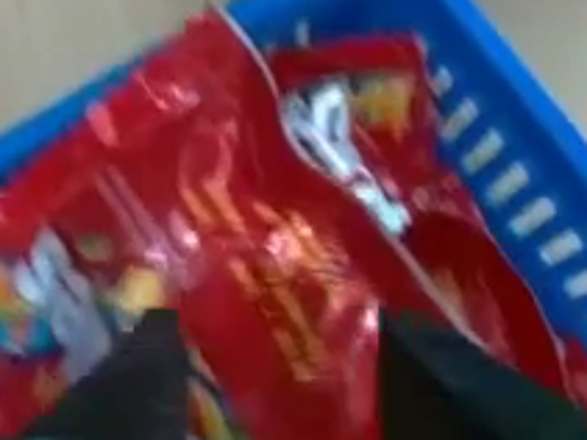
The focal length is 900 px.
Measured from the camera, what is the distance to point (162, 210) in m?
0.131

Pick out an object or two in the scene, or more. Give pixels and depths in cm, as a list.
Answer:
- red packets (279, 310): 12.5 cm

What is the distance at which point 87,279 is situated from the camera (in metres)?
0.131

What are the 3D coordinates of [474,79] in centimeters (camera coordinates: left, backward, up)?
(-3.0, -15.4, 2.4)

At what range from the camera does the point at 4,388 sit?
0.129 m

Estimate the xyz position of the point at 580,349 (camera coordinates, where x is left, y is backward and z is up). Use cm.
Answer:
(-4.9, -16.3, -2.2)

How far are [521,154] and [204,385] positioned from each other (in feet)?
0.220

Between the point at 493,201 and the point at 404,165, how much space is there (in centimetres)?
2.0

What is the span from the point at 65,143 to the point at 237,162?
0.087 ft

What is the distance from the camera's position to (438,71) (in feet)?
0.523

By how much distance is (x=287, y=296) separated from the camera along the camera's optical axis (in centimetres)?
12.6

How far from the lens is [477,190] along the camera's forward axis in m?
0.166

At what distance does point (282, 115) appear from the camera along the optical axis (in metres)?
0.143

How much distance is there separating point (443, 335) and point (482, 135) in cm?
6.7

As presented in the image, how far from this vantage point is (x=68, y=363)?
0.422ft
